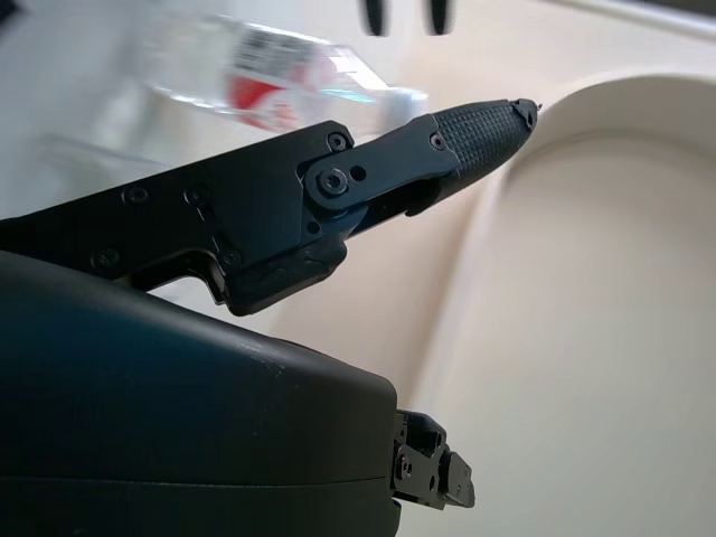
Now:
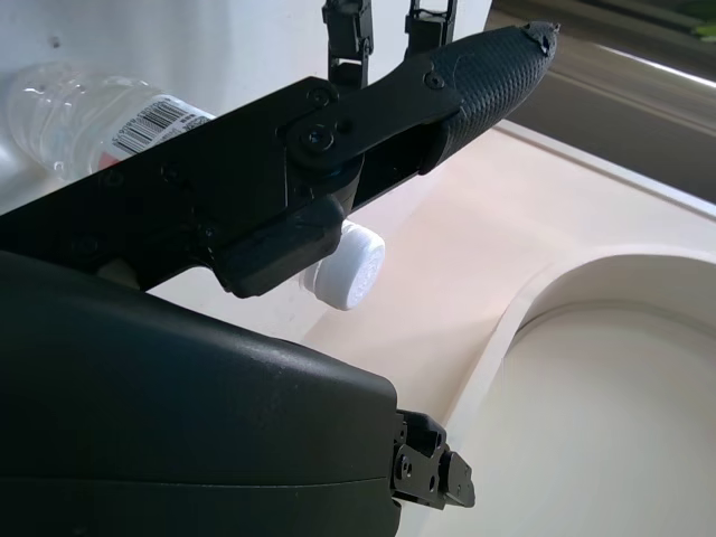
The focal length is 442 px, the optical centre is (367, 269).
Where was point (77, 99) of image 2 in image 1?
[190, 40]
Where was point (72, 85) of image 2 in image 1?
[181, 30]
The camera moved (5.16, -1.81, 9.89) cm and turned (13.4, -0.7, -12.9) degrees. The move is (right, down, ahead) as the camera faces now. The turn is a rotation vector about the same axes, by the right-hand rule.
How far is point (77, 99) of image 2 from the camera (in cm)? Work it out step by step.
Same point in image 1: (190, 40)
Lens distortion: small
Corrected for the turn = (190, 40) rotated by (-13.4, 0.7, 12.9) degrees = (252, 130)
Parallax in x = 252 − 77 = 175 px
Pixels from centre = 252 − 367 = -115 px
Depth = (focal length × move right − pixels from centre × move ahead) / parallax = (442 × 5.16 − (-115) × 9.89) / 175 = (2280.72 − (-1137.35)) / 175 = 3418.07 / 175 = 19.5 cm
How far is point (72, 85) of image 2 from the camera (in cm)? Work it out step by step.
Same point in image 1: (181, 30)
Lens distortion: small
Corrected for the turn = (181, 30) rotated by (-13.4, 0.7, 12.9) degrees = (246, 120)
Parallax in x = 246 − 72 = 174 px
Pixels from centre = 246 − 367 = -121 px
Depth = (focal length × move right − pixels from centre × move ahead) / parallax = (442 × 5.16 − (-121) × 9.89) / 174 = (2280.72 − (-1196.69)) / 174 = 3477.41 / 174 = 20.0 cm
